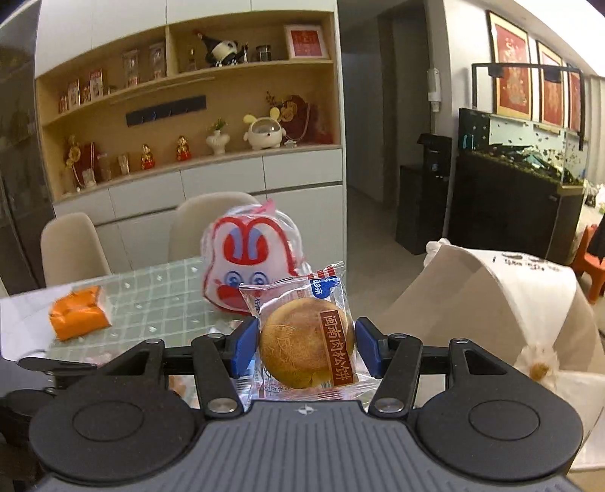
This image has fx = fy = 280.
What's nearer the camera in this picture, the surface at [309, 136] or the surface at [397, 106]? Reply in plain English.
The surface at [309, 136] and the surface at [397, 106] differ in depth, and the closer of them is the surface at [309, 136].
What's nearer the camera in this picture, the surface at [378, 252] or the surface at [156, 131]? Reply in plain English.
The surface at [378, 252] and the surface at [156, 131] differ in depth, and the closer of them is the surface at [156, 131].
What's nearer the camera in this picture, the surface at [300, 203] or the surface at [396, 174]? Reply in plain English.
The surface at [300, 203] and the surface at [396, 174] differ in depth, and the closer of them is the surface at [300, 203].
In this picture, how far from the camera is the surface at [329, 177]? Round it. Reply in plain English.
The depth of the surface at [329, 177] is 146 cm.
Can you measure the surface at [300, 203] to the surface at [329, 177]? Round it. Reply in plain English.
The surface at [300, 203] and the surface at [329, 177] sit about 21 cm from each other.
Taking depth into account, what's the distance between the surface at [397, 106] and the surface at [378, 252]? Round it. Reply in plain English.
Going straight from the surface at [397, 106] to the surface at [378, 252] covers 175 cm.
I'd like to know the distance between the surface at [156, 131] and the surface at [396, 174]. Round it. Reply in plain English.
Taking depth into account, the surface at [156, 131] and the surface at [396, 174] are 250 cm apart.
